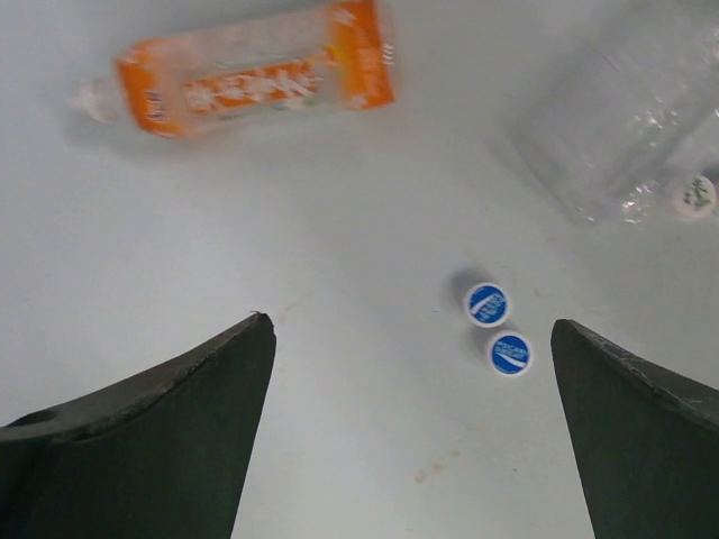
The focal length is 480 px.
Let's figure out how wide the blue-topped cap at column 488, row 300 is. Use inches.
Roughly 1.1 inches
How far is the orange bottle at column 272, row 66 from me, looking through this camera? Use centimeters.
Roughly 29.3 centimeters
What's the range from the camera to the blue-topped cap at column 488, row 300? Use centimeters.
Roughly 31.1 centimeters
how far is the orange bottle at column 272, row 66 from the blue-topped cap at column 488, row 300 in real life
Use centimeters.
Roughly 19.7 centimeters
